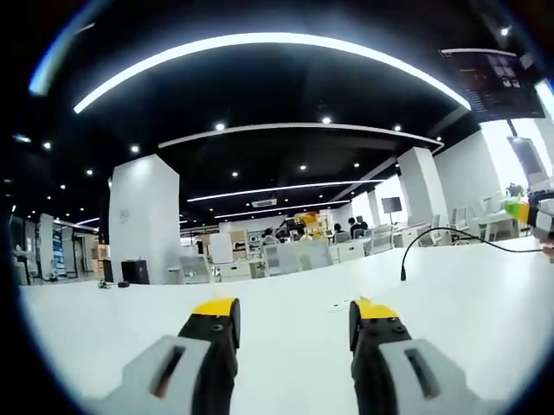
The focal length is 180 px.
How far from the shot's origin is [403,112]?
2642mm

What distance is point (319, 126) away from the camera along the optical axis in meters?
2.696

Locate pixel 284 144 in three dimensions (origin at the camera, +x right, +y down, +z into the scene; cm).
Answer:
(-14.4, -138.1, 350.8)

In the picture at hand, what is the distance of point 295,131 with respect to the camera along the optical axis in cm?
313.1

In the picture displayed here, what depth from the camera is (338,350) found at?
0.214 meters

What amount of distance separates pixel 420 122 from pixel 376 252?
9.806ft

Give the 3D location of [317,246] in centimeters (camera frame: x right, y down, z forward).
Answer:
(22.2, 29.1, 154.8)

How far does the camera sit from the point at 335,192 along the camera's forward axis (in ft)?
18.224

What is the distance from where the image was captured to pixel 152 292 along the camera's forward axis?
0.639m

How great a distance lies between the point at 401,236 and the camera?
2541mm

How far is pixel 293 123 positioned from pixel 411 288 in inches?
110.75

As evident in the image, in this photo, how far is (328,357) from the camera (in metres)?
0.202

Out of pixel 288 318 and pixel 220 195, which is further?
pixel 220 195

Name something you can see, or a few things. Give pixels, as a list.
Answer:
- broad white table (286, 277)
- small dark box (134, 271)
- thin black data cable (403, 273)

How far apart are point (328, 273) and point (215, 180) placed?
439.3 centimetres

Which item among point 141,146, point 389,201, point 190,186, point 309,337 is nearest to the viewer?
point 309,337

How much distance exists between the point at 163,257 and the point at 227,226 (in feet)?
10.555

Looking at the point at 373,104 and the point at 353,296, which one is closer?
the point at 353,296
